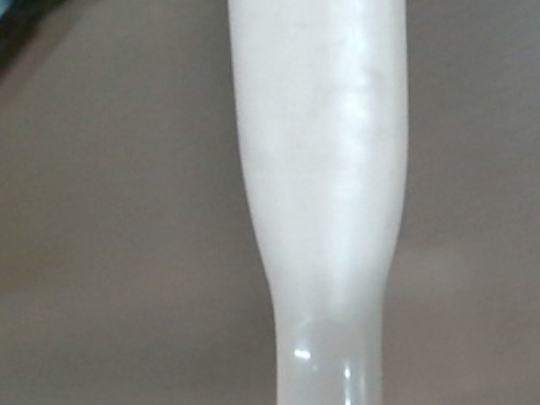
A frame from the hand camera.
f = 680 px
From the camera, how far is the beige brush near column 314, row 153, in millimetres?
141 millimetres
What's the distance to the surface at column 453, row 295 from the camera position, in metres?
0.202 metres
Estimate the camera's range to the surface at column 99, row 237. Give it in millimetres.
233 millimetres
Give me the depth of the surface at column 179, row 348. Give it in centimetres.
22.8 centimetres
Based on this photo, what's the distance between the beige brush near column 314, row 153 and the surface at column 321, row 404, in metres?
0.052 metres
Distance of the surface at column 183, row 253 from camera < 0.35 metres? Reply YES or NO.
YES
